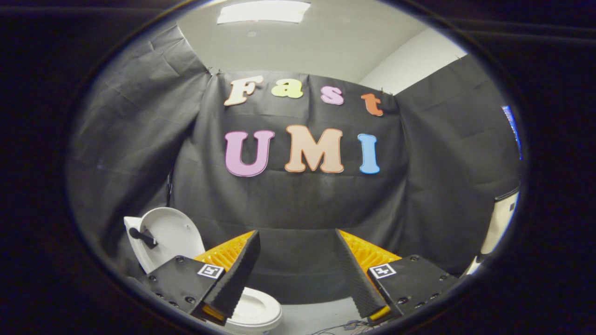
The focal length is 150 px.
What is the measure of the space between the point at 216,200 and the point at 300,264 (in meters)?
0.614

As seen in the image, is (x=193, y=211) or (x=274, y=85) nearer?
(x=193, y=211)

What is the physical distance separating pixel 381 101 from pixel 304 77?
0.717m

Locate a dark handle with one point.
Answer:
(141, 237)

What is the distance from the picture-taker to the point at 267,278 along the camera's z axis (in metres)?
0.651

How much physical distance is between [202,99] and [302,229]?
1.237 m

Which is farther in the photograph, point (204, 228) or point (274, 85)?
point (274, 85)

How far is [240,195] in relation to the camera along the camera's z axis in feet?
2.532

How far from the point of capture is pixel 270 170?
0.805 m

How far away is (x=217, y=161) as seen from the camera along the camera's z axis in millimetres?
787

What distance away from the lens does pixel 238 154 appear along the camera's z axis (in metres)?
0.804

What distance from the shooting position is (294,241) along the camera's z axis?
0.747 metres

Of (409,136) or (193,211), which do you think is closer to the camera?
(193,211)

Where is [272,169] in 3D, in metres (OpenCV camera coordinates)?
(-0.154, -0.025, 0.807)

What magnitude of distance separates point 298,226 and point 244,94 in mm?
1037

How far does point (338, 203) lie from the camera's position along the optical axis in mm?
821

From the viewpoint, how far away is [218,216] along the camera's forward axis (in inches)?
28.21

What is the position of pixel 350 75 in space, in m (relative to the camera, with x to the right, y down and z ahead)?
(0.823, -1.894, 1.940)
